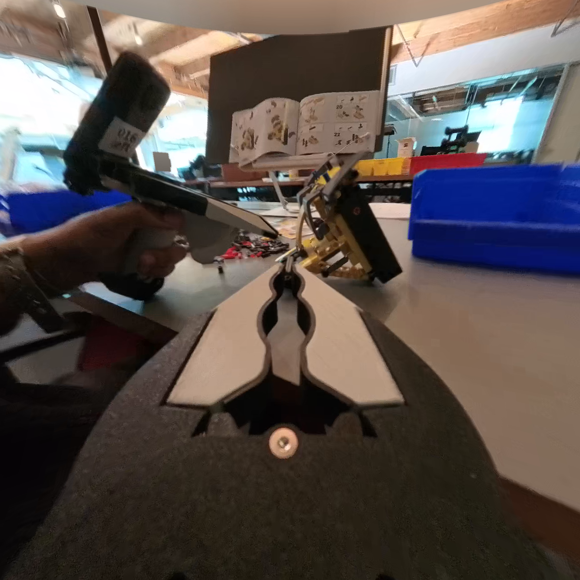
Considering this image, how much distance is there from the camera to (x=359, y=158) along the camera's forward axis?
7.44 inches

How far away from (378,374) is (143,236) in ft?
0.770

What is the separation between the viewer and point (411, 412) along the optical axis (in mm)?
62

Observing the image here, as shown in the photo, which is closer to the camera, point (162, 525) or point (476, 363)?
point (162, 525)

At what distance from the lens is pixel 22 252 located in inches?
7.74

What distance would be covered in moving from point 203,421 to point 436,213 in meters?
0.610

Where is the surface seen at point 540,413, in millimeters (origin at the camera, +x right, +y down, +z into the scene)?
(131, 65, 127)

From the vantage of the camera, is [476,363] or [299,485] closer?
[299,485]

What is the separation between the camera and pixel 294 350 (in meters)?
0.180

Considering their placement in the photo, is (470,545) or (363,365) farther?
(363,365)

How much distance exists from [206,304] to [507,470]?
0.240 meters

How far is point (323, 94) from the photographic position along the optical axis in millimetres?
546

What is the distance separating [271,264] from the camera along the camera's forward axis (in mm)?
345

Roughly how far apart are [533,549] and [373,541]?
2.9 centimetres

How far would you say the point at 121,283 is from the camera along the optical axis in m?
0.237

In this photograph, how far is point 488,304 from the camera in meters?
0.222

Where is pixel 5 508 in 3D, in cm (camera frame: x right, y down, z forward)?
(-13.0, 9.9, 11.1)

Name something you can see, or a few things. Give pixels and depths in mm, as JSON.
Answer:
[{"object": "open instruction booklet", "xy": [301, 125], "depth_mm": 573}]
